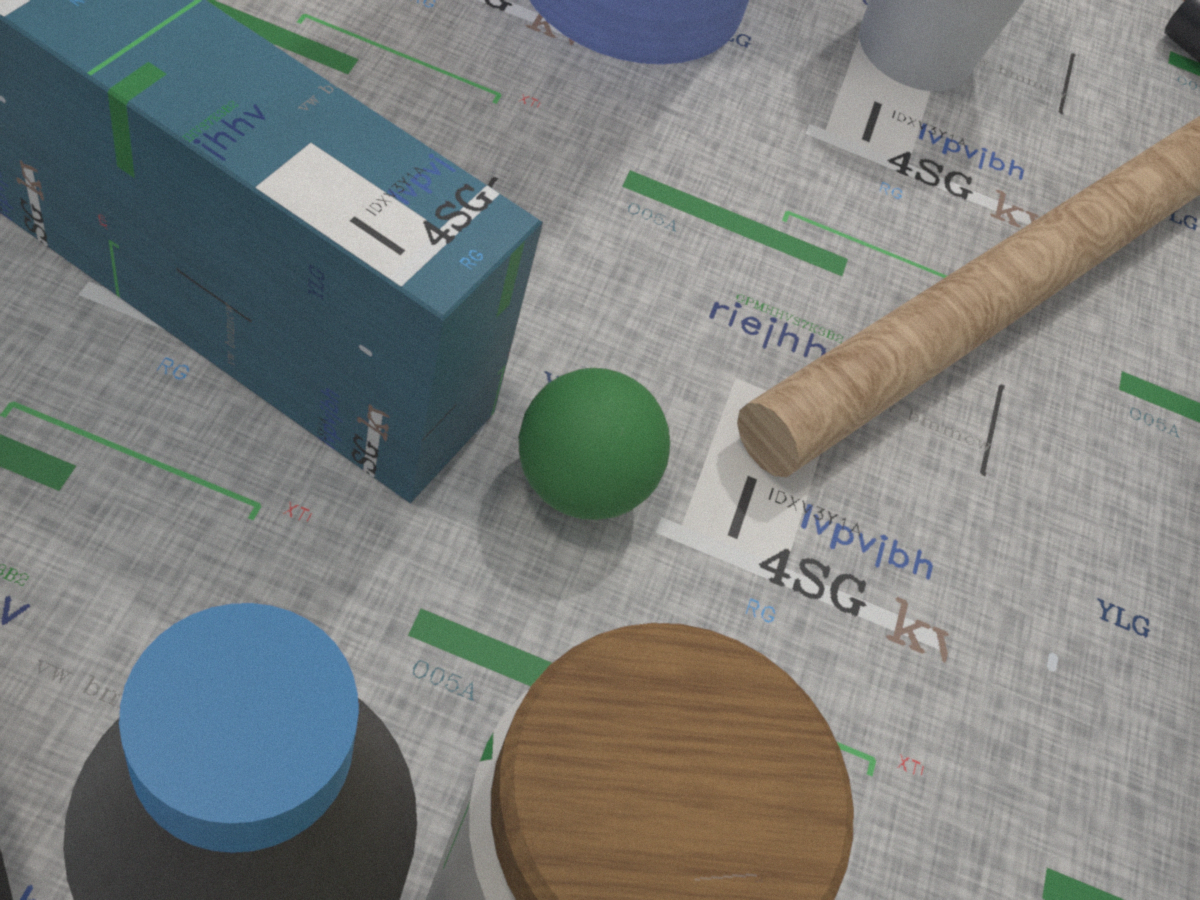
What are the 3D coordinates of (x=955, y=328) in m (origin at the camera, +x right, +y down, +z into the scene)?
(0.111, -0.038, 0.429)

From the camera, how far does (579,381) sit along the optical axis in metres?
0.37

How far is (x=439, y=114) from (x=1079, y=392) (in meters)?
0.23

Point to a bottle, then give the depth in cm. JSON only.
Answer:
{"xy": [242, 773], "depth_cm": 17.4}

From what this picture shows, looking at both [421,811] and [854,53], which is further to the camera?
[854,53]

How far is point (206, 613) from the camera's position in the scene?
0.603 feet

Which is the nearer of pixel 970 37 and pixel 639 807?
pixel 639 807

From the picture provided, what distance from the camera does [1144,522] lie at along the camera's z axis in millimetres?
434

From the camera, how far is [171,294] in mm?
379

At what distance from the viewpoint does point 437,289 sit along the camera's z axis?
0.32 meters

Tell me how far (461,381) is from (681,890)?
0.17 m

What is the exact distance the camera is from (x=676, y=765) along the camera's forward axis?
0.22m

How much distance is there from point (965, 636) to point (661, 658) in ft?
0.64

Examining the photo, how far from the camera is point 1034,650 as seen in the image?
1.314 ft

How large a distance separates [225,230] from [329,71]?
5.70 inches

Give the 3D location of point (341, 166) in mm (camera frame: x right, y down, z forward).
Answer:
(-62, -68, 329)

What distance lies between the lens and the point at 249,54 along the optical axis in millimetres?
342

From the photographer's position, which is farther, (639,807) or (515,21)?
(515,21)
